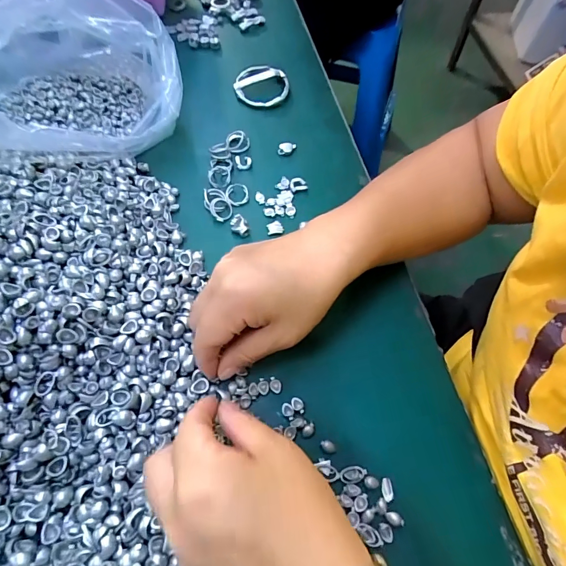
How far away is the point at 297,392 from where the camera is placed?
274mm

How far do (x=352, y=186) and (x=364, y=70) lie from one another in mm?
716

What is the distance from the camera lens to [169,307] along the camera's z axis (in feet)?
0.97

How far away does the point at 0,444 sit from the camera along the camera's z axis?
23.2 cm

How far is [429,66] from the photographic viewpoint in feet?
4.59

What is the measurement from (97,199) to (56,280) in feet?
0.27

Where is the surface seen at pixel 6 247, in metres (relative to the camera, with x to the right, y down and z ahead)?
(-0.198, -0.026, 0.280)

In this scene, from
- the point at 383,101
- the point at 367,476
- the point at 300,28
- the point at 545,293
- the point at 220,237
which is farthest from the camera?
the point at 383,101

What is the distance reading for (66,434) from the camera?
24.5cm

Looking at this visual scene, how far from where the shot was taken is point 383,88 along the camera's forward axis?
3.407 ft

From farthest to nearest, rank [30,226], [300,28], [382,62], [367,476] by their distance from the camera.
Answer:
[382,62], [300,28], [30,226], [367,476]

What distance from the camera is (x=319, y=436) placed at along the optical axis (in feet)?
0.85

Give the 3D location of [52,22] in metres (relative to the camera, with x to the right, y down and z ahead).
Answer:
(-0.210, -0.237, 0.357)

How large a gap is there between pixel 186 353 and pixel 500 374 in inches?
8.11

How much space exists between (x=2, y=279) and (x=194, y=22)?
385mm

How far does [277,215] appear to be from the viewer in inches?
13.85

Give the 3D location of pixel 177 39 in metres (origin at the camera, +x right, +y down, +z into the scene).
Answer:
(-0.129, -0.300, 0.482)

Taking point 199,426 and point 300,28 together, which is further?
point 300,28

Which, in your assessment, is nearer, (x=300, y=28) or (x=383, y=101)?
(x=300, y=28)

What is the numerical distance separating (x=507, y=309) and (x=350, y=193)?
0.18 metres

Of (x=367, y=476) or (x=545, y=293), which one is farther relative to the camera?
(x=367, y=476)

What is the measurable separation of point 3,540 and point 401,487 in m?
0.24

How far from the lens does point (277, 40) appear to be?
0.47 metres
